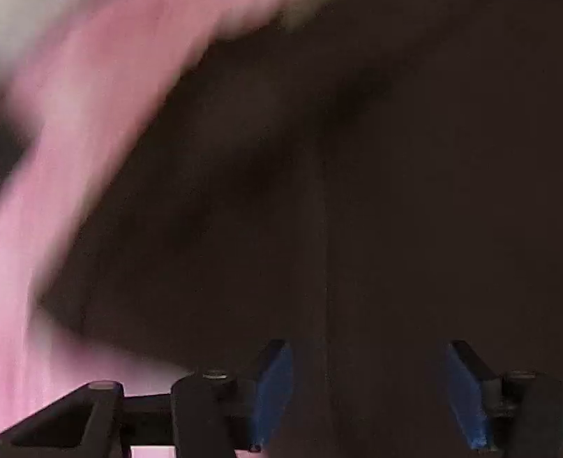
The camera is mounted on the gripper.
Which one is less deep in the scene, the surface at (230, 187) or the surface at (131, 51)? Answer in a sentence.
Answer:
In the depth comparison of the surface at (230, 187) and the surface at (131, 51), the closer one is the surface at (230, 187).
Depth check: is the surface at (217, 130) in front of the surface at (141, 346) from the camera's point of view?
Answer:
No
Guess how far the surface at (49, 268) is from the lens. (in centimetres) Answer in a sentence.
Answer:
Looking through the camera, the surface at (49, 268) is about 33.5 centimetres away.
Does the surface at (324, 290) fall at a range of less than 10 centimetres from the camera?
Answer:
No
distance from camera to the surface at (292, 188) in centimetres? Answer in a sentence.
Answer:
From the viewpoint of this photo, the surface at (292, 188) is 29.0 centimetres away.
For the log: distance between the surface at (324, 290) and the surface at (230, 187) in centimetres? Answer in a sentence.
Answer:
As the crow flies, the surface at (324, 290) to the surface at (230, 187) is 9.0 centimetres.
